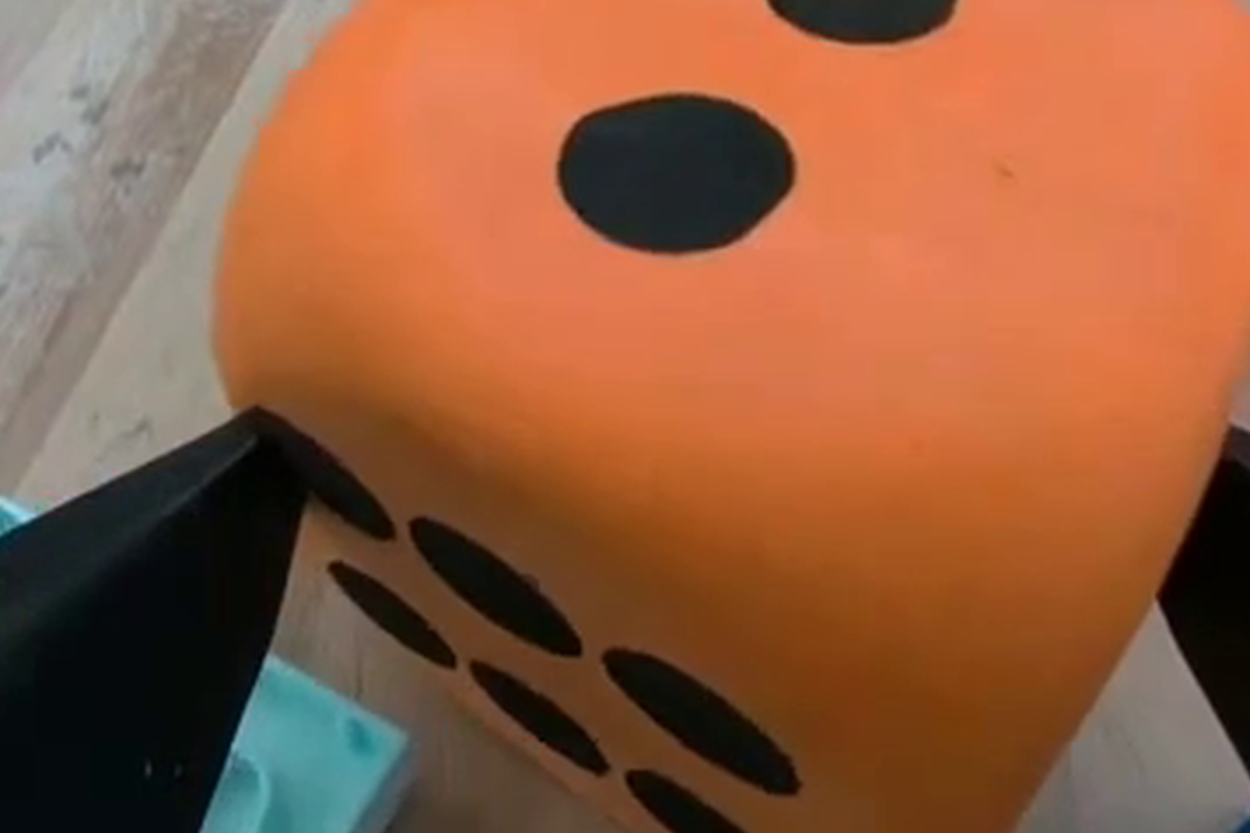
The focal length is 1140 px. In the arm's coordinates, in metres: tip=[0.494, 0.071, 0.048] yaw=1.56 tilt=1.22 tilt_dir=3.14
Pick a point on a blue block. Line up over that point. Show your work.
Blue block: pixel (320, 757)
Where the gripper would land: (709, 452)
Gap right in the picture ≈ -0.041 m
Gap up in the picture ≈ -0.014 m
Picture right, in the arm's axes = (cos(yaw), sin(yaw)) = (cos(1.56), sin(1.56)) = (0.011, 1.000)
Picture up, in the arm's axes = (-sin(yaw), cos(yaw)) = (-1.000, 0.011)
Move = gap right × picture right + gap up × picture up = -0.041 × (0.011, 1.000) + (-0.014) × (-1.000, 0.011) = (0.014, -0.041) m
New position = tip + move = (0.494, 0.071) + (0.014, -0.041) = (0.508, 0.030) m
Length of the move = √(0.014² + (-0.041)²) = 0.043 m
Lined up already (within 0.02 m)? 0.043 ≥ 0.02, so no
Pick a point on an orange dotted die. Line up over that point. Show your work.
Orange dotted die: pixel (761, 239)
Where the gripper would land: (709, 452)
Gap right in the picture ≈ 0.000 m
Gap up in the picture ≈ -0.015 m (measured in the arm's xy plane; from this camera angle, the point appears above the landing spot)
Picture right, in the arm's axes = (cos(yaw), sin(yaw)) = (cos(1.56), sin(1.56)) = (0.011, 1.000)
Picture up, in the arm's axes = (-sin(yaw), cos(yaw)) = (-1.000, 0.011)
Move = gap right × picture right + gap up × picture up = 0.000 × (0.011, 1.000) + (-0.015) × (-1.000, 0.011) = (0.015, 0.000) m
New position = tip + move = (0.494, 0.071) + (0.015, 0.000) = (0.509, 0.071) m
Length of the move = √(0.015² + 0.000²) = 0.015 m
Lined up already (within 0.02 m)? 0.015 < 0.02, so yes
